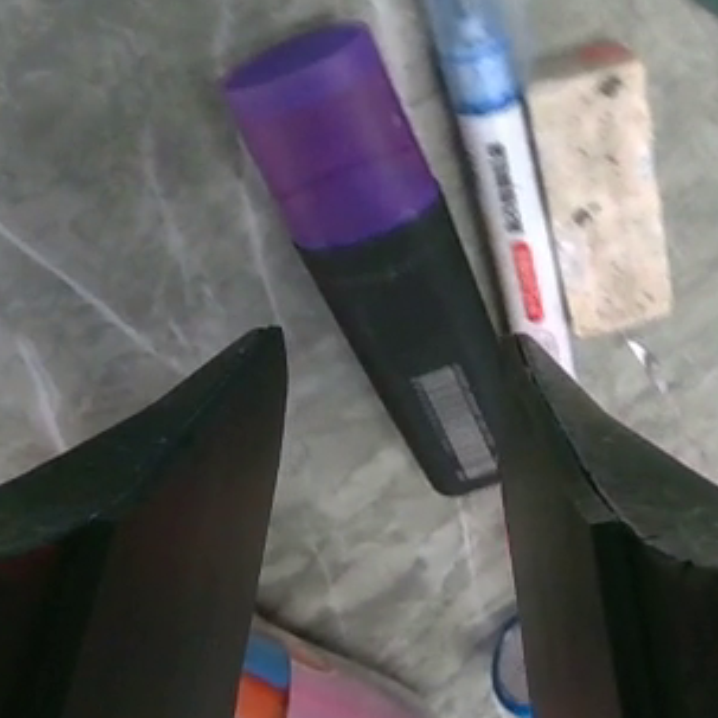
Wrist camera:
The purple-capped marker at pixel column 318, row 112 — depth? about 15 centimeters
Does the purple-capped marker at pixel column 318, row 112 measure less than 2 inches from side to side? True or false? true
